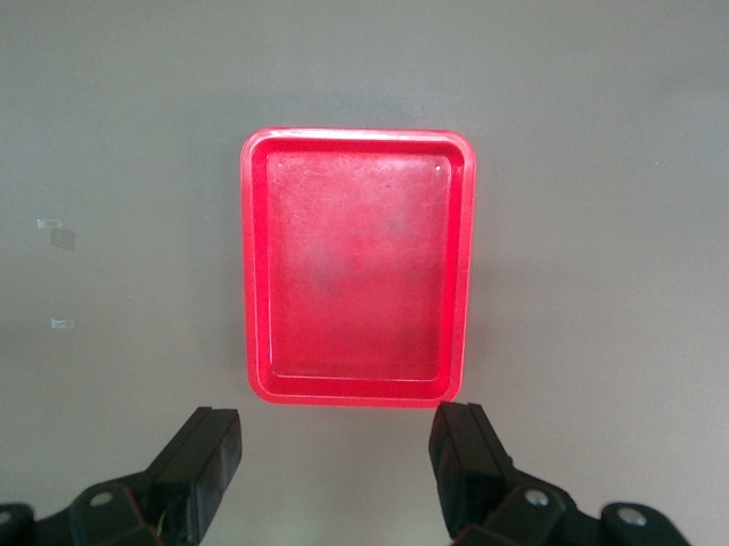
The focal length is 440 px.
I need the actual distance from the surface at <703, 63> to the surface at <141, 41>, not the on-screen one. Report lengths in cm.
63.8 centimeters.
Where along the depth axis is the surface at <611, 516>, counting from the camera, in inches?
5.0 inches.
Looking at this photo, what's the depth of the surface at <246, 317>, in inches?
21.0 inches.
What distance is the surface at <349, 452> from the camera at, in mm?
597 millimeters.
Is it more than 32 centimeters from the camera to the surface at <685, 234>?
Yes.
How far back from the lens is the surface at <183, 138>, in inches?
20.6 inches.
